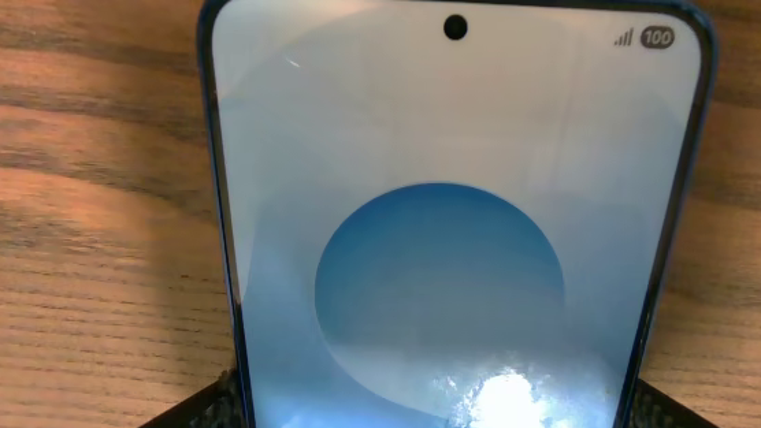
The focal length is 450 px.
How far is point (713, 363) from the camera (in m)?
0.092
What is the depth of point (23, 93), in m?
0.074
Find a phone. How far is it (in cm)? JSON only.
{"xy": [455, 137], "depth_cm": 6.9}
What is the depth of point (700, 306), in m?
0.088
